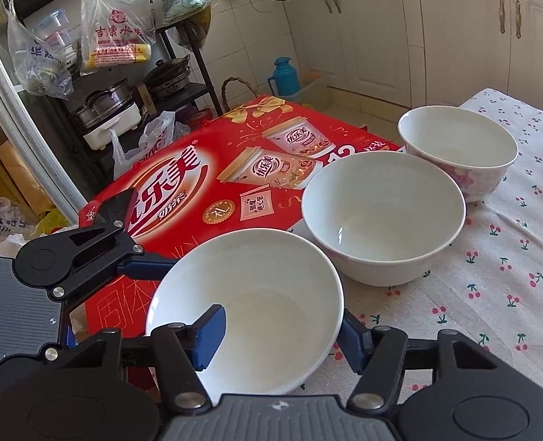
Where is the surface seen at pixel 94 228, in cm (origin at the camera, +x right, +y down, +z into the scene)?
(-12.2, 0.3, 18.3)

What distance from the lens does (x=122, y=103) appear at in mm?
957

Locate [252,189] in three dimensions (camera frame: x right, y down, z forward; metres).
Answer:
(-0.023, -0.037, 0.363)

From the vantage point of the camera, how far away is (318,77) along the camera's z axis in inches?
61.93

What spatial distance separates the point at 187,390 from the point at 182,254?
0.887ft

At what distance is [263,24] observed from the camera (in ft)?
4.742

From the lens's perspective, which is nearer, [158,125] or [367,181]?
[367,181]

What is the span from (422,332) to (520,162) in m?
0.241

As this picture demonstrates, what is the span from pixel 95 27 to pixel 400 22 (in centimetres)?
116.9

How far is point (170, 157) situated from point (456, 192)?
43.2 cm

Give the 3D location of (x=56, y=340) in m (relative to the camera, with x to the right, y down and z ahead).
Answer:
(-0.111, 0.059, 0.116)

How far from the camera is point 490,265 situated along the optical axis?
0.602 feet

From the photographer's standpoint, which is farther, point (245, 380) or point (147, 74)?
point (147, 74)

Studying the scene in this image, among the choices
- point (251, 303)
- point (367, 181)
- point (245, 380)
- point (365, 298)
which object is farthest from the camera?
point (367, 181)

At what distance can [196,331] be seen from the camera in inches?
3.98

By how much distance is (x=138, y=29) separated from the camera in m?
0.826

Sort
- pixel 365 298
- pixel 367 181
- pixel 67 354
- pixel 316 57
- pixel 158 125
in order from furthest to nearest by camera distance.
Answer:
pixel 316 57 > pixel 158 125 > pixel 367 181 > pixel 365 298 > pixel 67 354

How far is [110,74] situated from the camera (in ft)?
3.663

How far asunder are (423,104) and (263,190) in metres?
1.188

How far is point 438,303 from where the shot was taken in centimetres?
17.9

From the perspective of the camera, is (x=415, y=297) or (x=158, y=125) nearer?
(x=415, y=297)

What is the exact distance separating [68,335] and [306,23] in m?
1.764

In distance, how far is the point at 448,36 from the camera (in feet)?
2.814
